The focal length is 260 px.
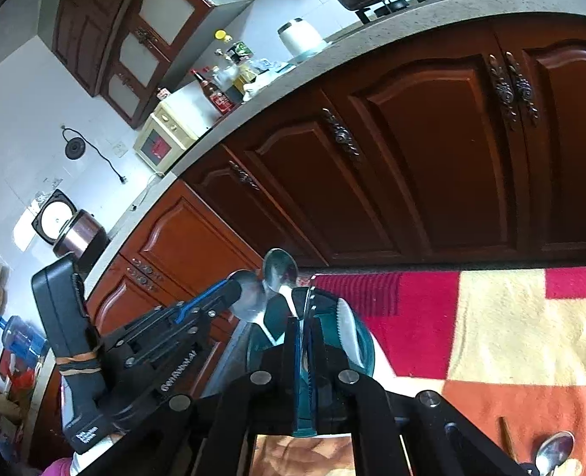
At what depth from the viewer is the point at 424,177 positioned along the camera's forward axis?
0.574 meters

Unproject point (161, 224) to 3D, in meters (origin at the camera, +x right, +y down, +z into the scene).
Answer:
(-0.547, -0.067, 0.994)

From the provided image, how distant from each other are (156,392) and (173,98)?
4.247ft

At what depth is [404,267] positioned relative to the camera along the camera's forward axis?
0.901 metres

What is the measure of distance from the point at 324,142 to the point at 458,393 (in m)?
0.606

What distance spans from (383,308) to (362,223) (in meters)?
0.572

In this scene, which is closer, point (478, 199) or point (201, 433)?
point (201, 433)

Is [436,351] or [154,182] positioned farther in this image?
[154,182]

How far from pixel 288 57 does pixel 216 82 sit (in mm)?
338

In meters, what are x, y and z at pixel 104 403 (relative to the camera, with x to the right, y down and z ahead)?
(-0.106, 0.088, 0.093)

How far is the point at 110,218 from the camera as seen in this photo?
1.256 metres

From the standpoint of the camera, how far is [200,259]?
3.621 feet

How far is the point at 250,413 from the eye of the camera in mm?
62

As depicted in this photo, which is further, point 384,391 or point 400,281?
point 400,281

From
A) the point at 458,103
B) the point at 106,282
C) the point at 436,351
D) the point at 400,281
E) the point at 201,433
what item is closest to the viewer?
the point at 201,433

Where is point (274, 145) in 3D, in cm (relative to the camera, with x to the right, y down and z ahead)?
(-5.3, -26.5, 71.7)

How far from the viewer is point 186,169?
3.225 feet

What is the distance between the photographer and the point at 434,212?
2.104ft

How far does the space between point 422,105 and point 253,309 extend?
1.652ft

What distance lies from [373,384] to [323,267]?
111.5 cm

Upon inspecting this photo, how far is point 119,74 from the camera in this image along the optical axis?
39.40 inches

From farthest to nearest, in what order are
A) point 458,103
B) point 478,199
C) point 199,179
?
point 199,179, point 478,199, point 458,103

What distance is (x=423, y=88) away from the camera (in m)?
0.409
